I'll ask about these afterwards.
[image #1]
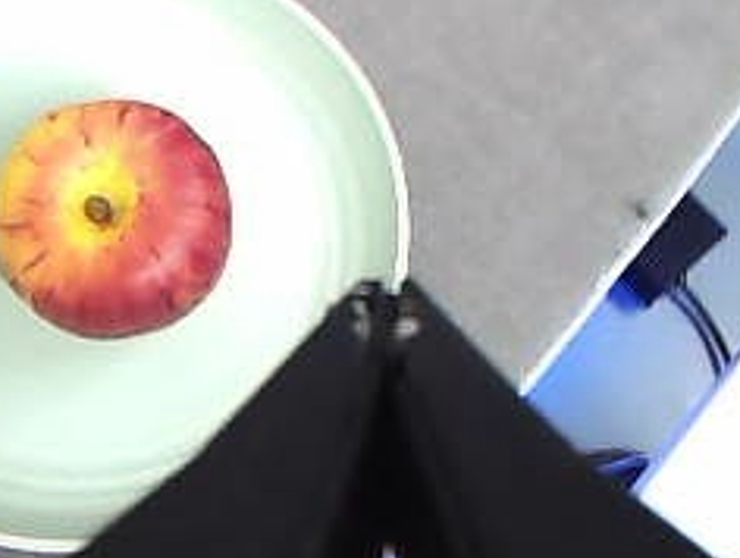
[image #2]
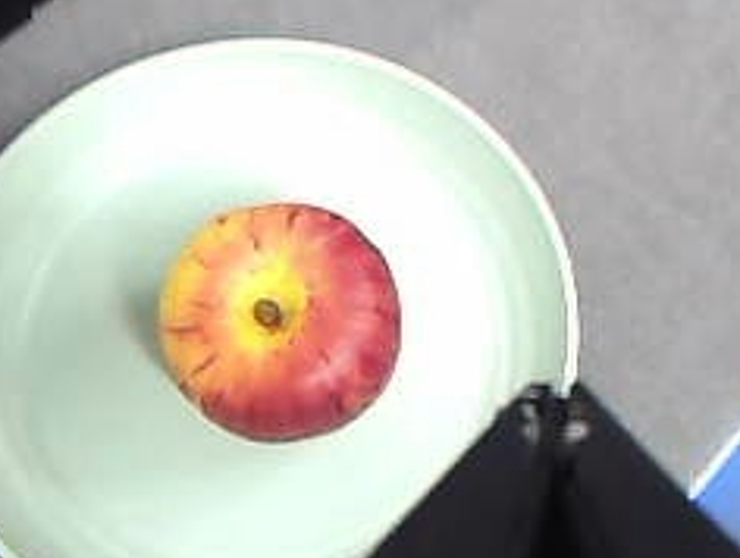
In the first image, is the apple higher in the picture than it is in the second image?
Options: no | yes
yes
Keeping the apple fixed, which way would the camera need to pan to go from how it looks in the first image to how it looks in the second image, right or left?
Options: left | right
left
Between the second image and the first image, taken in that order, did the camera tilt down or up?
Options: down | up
down
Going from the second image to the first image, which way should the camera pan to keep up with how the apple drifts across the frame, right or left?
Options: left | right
left
